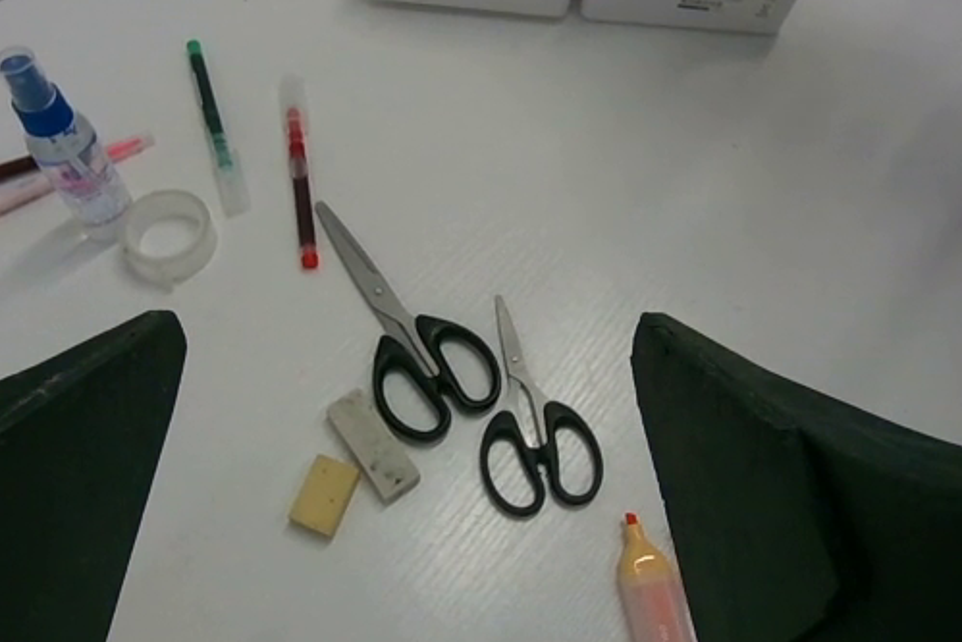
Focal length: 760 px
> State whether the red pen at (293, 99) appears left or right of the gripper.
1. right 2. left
2
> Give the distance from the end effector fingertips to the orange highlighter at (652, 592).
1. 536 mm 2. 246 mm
2
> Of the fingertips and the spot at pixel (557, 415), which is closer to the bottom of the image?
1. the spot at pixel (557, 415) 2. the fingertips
1
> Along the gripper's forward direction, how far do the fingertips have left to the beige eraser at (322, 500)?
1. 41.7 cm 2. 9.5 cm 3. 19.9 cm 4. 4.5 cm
4
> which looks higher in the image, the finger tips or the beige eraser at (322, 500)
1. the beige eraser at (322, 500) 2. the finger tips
2
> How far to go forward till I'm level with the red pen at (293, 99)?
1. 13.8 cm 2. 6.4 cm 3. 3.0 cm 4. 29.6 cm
4
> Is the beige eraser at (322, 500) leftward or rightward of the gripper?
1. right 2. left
2
